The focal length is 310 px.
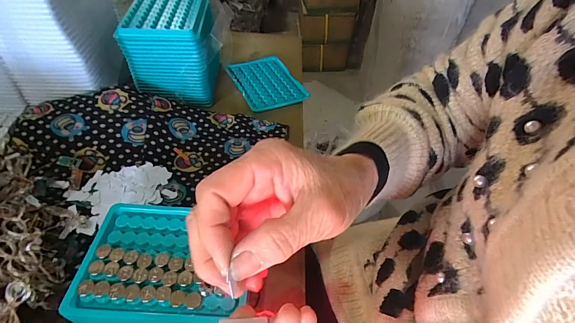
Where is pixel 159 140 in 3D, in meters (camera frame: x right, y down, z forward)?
(-0.149, -0.024, 0.358)

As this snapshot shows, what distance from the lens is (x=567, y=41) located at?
171 mm

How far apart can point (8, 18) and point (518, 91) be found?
0.454 m

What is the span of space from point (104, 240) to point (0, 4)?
0.259m

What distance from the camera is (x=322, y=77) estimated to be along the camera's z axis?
1.878 metres

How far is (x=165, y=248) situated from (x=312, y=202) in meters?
0.158

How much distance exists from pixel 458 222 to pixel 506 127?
6.9 cm

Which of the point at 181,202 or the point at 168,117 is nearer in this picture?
the point at 181,202

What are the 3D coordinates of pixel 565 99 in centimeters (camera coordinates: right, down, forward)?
(15.5, -3.4, 17.2)

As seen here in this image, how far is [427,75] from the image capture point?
32.7 cm

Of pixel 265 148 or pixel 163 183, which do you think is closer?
pixel 265 148

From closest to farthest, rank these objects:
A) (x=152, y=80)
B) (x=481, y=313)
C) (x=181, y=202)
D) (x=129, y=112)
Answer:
(x=481, y=313)
(x=181, y=202)
(x=129, y=112)
(x=152, y=80)

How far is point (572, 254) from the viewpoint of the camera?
3.81 inches

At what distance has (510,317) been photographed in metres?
0.119

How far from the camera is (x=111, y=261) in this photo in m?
0.241

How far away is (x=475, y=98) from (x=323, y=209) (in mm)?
196

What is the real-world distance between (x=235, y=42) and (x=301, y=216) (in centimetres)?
48.0

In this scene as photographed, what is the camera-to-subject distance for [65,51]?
0.340 m

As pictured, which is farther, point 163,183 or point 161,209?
point 163,183

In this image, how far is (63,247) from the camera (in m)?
0.277

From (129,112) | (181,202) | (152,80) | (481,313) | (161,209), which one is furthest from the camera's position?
(152,80)

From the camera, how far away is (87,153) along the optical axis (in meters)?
0.333

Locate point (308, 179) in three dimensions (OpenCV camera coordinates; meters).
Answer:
(0.012, 0.010, 0.175)
